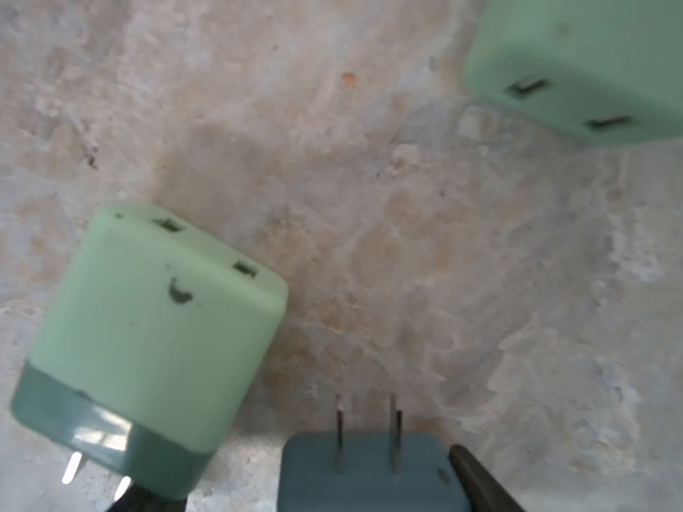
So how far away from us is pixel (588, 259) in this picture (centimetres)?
9.7 cm, roughly.
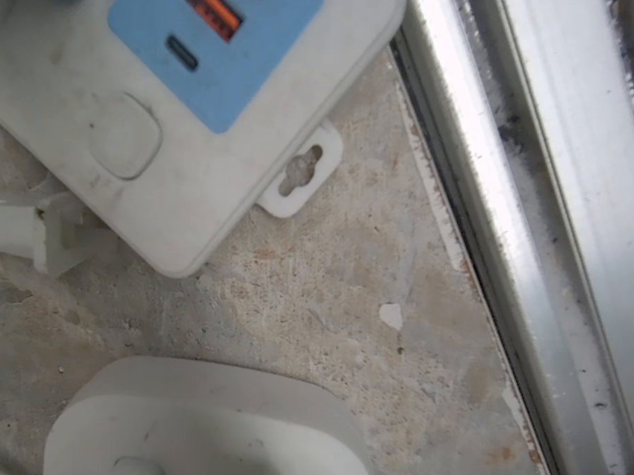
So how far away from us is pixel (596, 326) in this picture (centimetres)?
15.0 cm, roughly.
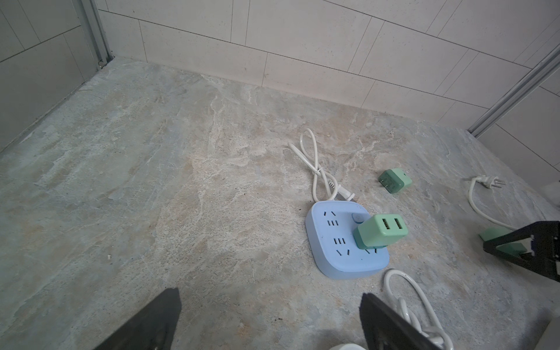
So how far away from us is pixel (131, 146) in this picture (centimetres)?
31.0 cm, roughly.
